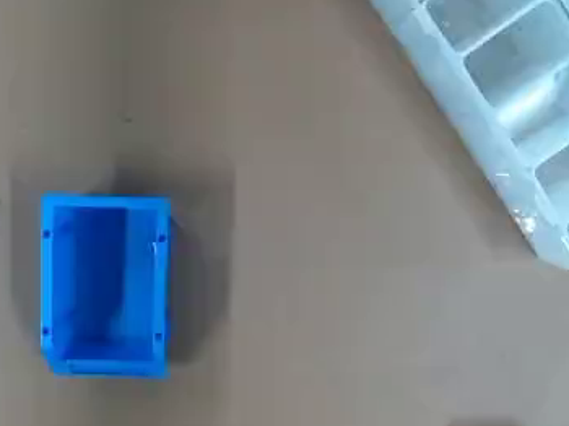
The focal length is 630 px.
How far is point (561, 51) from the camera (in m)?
0.54
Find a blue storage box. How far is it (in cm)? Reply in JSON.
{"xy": [103, 243], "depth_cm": 63.4}
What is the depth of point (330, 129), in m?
0.62
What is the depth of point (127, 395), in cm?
65.3
